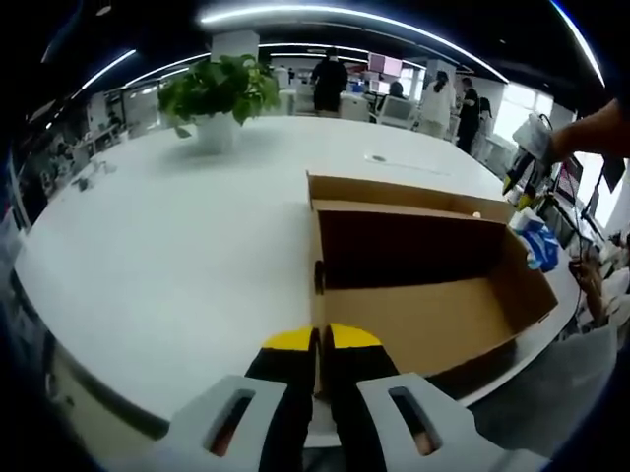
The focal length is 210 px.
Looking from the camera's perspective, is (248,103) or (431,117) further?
(431,117)

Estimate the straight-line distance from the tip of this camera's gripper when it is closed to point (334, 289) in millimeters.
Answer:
98

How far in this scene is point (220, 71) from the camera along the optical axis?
32.9cm

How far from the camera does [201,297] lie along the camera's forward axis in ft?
0.673

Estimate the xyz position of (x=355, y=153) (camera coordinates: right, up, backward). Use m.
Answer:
(0.099, 0.241, -0.583)

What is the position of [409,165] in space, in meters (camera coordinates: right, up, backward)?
(0.262, 0.209, -0.568)

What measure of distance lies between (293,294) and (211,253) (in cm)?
13.2

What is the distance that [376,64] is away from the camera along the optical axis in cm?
237.4

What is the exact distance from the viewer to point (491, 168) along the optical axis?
327.3 cm

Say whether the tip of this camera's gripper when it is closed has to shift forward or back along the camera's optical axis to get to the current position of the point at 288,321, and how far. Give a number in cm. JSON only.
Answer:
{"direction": "forward", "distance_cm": 7.6}

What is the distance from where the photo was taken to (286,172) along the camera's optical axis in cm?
44.8

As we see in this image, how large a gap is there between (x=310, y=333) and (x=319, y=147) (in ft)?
1.942

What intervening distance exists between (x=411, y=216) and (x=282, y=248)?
0.171 m

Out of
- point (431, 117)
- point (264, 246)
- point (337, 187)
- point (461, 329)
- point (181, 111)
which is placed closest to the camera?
point (461, 329)

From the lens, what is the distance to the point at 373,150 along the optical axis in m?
0.626

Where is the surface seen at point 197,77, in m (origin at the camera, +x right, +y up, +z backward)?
(-0.306, 0.384, -0.325)

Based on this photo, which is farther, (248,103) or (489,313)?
(248,103)

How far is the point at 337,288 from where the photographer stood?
0.221 meters

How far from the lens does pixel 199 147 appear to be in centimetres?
57.1

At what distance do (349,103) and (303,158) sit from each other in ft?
9.064

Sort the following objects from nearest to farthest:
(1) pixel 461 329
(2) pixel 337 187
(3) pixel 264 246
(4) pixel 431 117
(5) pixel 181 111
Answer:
1. (1) pixel 461 329
2. (3) pixel 264 246
3. (2) pixel 337 187
4. (5) pixel 181 111
5. (4) pixel 431 117

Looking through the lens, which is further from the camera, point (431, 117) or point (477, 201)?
point (431, 117)

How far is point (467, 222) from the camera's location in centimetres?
20.8

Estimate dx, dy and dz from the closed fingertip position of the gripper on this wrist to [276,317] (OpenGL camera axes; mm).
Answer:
(-47, -37, -79)

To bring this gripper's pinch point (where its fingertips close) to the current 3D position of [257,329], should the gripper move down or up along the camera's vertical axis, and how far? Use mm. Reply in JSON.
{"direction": "down", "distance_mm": 47}

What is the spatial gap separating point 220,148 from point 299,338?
1.978 ft

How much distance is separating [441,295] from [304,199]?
274 mm
